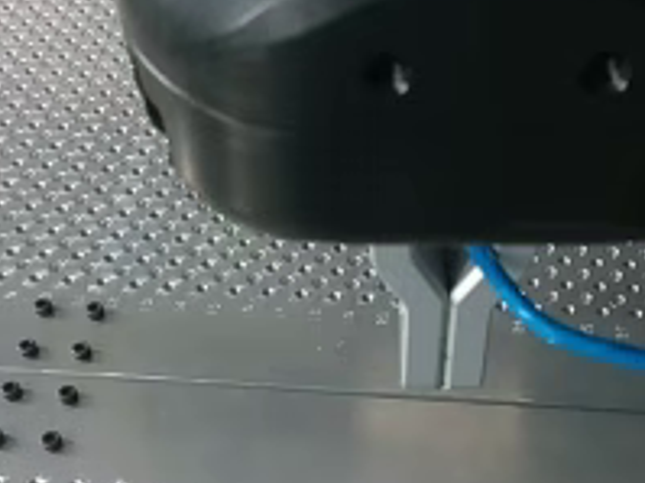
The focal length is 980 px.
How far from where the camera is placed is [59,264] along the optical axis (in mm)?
609

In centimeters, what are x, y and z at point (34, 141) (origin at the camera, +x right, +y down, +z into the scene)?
(-19.6, -6.8, 69.2)

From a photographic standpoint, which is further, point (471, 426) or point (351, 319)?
point (351, 319)

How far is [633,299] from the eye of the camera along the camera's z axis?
0.58m

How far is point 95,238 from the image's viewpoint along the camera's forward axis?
62.4 cm

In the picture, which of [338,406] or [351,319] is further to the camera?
[351,319]

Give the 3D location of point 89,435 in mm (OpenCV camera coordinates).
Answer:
(-123, 103, 519)

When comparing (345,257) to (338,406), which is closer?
(338,406)

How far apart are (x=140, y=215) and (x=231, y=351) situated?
12.9 cm

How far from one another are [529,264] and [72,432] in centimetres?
28.6

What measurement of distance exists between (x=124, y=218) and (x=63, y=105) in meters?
0.13

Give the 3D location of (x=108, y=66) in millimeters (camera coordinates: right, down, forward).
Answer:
(-158, -129, 752)

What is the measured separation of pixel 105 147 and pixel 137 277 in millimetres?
126

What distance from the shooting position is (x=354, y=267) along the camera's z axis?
1.981 feet

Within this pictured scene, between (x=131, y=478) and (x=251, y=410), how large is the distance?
0.236 ft

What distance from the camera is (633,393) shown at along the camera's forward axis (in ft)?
1.75

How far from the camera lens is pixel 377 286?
59.2 cm

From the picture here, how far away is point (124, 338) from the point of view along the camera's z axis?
56.6 centimetres

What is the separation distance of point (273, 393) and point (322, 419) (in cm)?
3.2

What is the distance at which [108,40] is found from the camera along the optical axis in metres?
0.77

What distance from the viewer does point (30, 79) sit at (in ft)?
2.43
